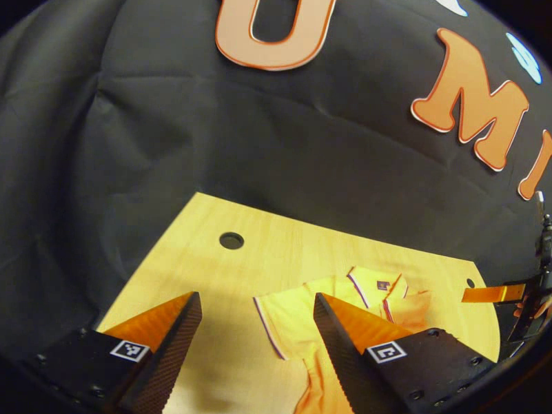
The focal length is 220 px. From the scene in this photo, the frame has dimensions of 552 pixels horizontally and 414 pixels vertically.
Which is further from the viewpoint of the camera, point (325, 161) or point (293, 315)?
point (325, 161)

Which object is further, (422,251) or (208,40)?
(422,251)

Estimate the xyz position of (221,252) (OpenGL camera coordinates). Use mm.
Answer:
(-116, -112, -455)

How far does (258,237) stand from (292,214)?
13.9 centimetres

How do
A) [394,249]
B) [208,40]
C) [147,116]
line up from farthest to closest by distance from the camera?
1. [394,249]
2. [147,116]
3. [208,40]

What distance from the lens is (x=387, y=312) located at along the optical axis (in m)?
0.38

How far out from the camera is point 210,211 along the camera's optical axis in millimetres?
562

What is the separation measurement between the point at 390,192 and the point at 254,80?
446mm

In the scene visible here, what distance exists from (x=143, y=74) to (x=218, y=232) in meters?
0.49

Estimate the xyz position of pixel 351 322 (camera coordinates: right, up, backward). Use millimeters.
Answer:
(45, -75, -105)

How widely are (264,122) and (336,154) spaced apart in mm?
186

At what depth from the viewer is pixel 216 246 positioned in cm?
46.4

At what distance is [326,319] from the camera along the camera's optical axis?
0.12 meters

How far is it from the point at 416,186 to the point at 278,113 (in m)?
0.39

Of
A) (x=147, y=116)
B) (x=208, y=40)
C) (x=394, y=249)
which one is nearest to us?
(x=208, y=40)

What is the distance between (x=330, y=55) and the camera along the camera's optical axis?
33.9 centimetres

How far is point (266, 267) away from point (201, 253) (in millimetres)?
142

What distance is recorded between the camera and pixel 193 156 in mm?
550

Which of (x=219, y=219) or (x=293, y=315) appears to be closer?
(x=293, y=315)

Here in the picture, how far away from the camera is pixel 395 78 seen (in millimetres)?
327

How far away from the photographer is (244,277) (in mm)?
414

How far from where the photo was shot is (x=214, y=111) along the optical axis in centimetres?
47.8

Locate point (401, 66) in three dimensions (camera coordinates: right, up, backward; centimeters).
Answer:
(26.5, 32.1, -30.4)
